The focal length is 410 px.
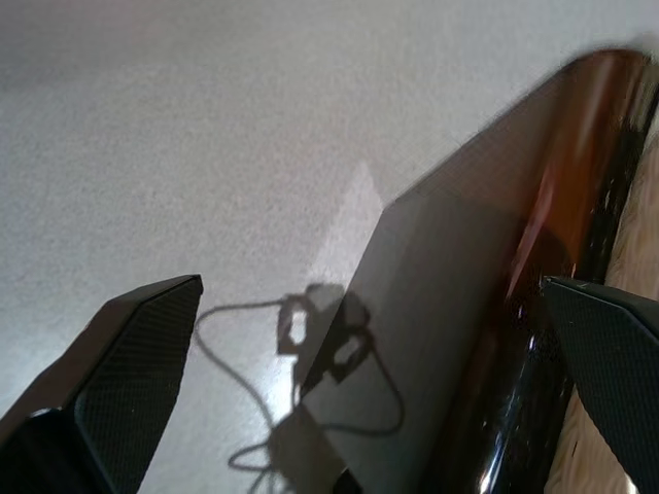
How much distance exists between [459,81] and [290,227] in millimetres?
353

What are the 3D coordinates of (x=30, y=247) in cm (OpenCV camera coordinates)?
(-41.6, -0.5, 55.8)

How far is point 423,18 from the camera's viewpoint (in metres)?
0.656

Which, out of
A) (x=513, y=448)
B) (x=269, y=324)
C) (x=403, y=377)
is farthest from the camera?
(x=269, y=324)

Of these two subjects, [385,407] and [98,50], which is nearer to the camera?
[385,407]

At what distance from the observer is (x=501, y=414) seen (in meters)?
0.166

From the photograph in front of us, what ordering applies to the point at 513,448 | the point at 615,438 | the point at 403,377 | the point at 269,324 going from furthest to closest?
1. the point at 269,324
2. the point at 403,377
3. the point at 513,448
4. the point at 615,438

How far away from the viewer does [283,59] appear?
2.086 feet

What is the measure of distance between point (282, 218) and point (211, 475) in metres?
0.339

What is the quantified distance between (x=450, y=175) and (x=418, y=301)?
0.134 m

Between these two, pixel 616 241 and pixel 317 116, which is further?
pixel 317 116

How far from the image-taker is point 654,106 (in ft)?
0.686

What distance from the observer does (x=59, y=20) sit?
0.651 m

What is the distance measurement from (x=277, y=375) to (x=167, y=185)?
0.311 metres

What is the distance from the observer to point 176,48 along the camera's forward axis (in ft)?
2.096

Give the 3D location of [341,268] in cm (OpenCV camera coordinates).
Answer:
(1.9, 2.3, 55.3)

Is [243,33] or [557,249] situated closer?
[557,249]

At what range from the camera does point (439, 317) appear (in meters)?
0.236

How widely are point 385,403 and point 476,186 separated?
6.23 inches

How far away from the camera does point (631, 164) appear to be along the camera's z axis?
197mm

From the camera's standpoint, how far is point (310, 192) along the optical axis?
1.902 ft

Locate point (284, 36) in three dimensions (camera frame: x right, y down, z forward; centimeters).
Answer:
(-6.9, -34.7, 64.6)

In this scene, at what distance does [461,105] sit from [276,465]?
571mm
